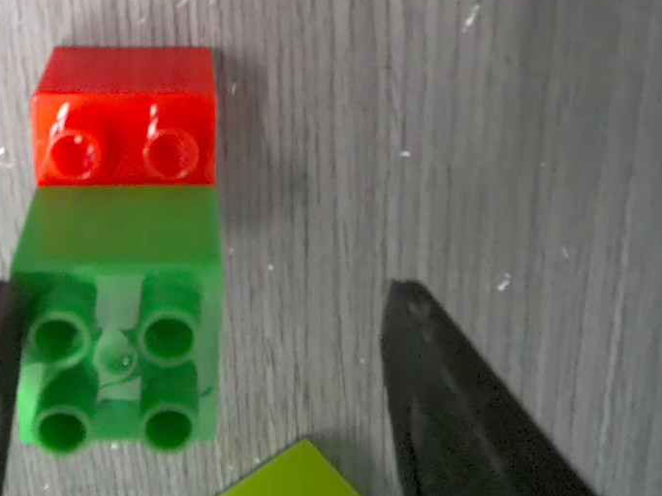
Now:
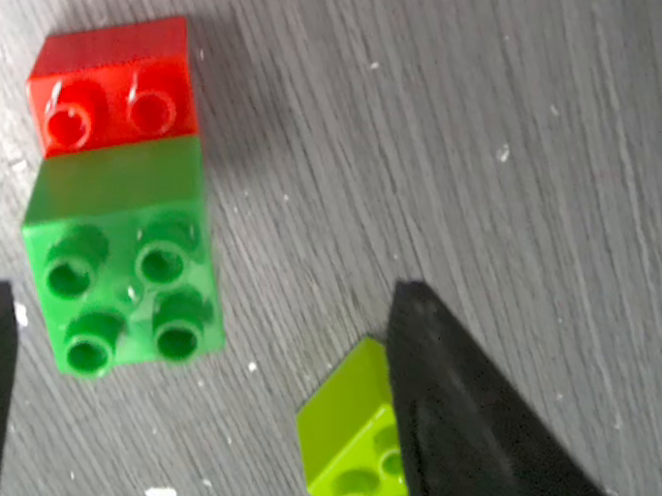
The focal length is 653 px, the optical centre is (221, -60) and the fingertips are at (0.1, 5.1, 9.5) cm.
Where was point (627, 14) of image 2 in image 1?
out of view
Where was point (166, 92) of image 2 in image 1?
[190, 133]
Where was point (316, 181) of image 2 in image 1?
[307, 259]
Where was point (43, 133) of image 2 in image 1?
[41, 150]
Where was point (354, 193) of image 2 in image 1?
[342, 282]
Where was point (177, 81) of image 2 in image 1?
[204, 123]
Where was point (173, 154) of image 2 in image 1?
[191, 206]
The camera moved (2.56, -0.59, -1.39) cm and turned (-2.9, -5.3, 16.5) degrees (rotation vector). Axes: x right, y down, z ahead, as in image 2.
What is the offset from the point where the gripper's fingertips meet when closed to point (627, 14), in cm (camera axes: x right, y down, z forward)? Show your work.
Same point in image 1: out of view, so can't triangulate
Depth ~ 14.7 cm
Right of the camera ~ 9.2 cm
Down from the camera ~ 1.5 cm
From the fingertips = (right, down, depth) - fingertips = (9.2, 1.5, 14.7) - (0.1, 5.1, 9.5) = (9.1, -3.6, 5.2) cm
Would the fingertips close on that exact spot? no
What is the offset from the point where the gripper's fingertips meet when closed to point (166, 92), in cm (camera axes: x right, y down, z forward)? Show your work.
Same point in image 1: (190, 133)
Lens distortion: small
Without the rotation = (190, 133) rotated by (2.9, 5.3, -16.5) degrees = (301, 91)
Shift in x = 301 - 166 = 135 px
Pixels from centre = 301 - 221 = 80 px
Depth = (focal length * move right - pixels from centre * move ahead) / shift = (653 * 2.56 - 80 * (-1.39)) / 135 = (1671.68 - (-111.2)) / 135 = 1782.88 / 135 = 13.2 cm
Right of the camera ~ -1.1 cm
Down from the camera ~ 2.9 cm
From the fingertips = (right, down, depth) - fingertips = (-1.1, 2.9, 13.2) - (0.1, 5.1, 9.5) = (-1.2, -2.2, 3.7) cm
Would the fingertips close on that exact spot? no
